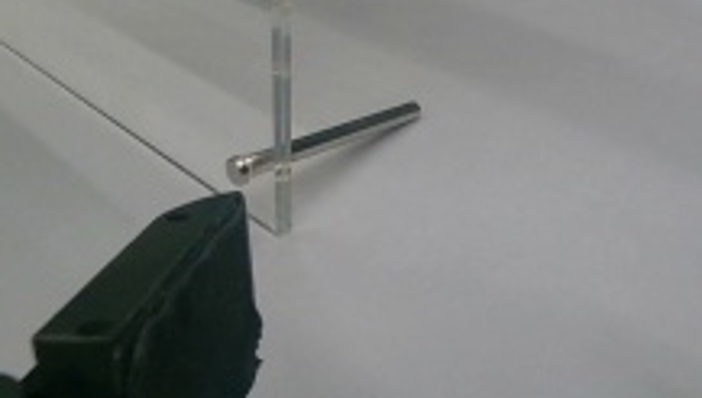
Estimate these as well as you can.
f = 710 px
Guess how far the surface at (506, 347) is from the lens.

Around 157 millimetres.

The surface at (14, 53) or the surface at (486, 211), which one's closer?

Should be the surface at (486, 211).

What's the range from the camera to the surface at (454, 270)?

Somewhere near 177 millimetres.

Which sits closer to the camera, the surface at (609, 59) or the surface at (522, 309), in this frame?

I'd say the surface at (522, 309).

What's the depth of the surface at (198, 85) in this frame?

Looks like 252 millimetres.

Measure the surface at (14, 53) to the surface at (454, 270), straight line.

The distance is about 196 millimetres.

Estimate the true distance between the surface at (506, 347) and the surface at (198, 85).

Just about 148 millimetres.

